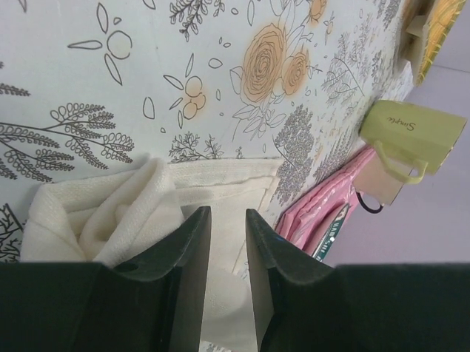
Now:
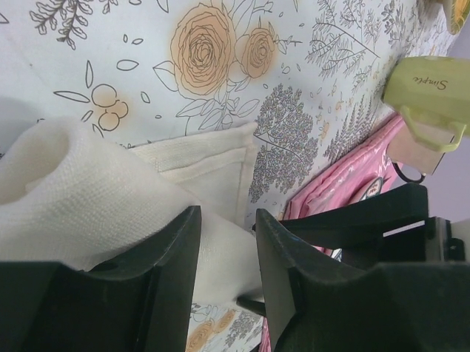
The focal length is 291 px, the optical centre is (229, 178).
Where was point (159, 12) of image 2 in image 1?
[246, 24]
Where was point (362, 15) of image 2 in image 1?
[361, 57]
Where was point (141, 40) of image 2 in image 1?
[229, 44]
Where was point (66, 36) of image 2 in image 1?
[185, 29]
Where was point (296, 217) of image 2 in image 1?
[287, 229]
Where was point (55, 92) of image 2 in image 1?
[164, 76]
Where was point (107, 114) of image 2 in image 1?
[191, 103]
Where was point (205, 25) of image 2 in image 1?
[270, 42]
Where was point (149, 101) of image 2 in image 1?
[219, 99]
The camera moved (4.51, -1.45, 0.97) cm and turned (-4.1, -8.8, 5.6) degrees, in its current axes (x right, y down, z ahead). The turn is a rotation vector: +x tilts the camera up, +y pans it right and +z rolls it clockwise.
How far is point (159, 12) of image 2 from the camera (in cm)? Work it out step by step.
Same point in image 1: (246, 24)
Lens distortion: small
Without the rotation = (246, 24) rotated by (4.1, 8.8, -5.6) degrees = (276, -10)
Disparity in x = 276 - 159 = 117 px
Pixels from centre = 276 - 229 = 47 px
Depth = (focal length * move right - pixels from centre * move ahead) / disparity = (291 * 4.51 - 47 * 0.97) / 117 = (1312.41 - 45.59) / 117 = 1266.82 / 117 = 10.8 cm
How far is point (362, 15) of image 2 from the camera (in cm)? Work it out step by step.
Same point in image 1: (361, 57)
Lens distortion: small
Without the rotation = (361, 57) rotated by (4.1, 8.8, -5.6) degrees = (410, 3)
Disparity in x = 410 - 362 = 48 px
Pixels from centre = 410 - 229 = 181 px
Depth = (focal length * move right - pixels from centre * move ahead) / disparity = (291 * 4.51 - 181 * 0.97) / 48 = (1312.41 - 175.57) / 48 = 1136.84 / 48 = 23.7 cm
